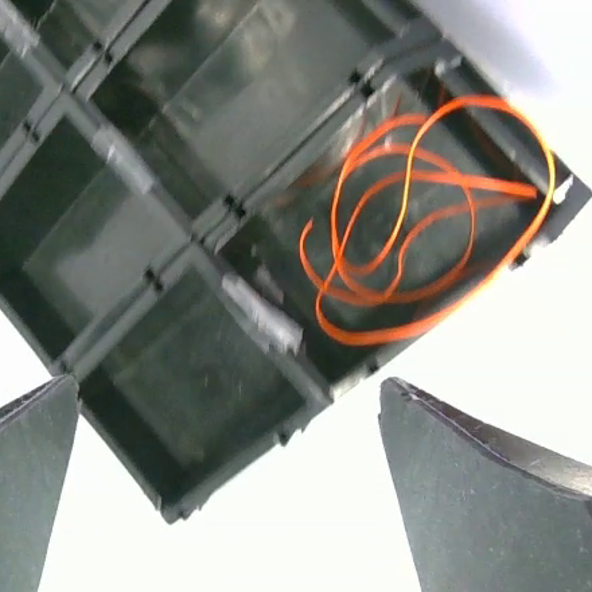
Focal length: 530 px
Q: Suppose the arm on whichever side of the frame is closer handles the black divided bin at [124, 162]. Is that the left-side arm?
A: Yes
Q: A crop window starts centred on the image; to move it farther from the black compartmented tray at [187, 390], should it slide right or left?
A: Right
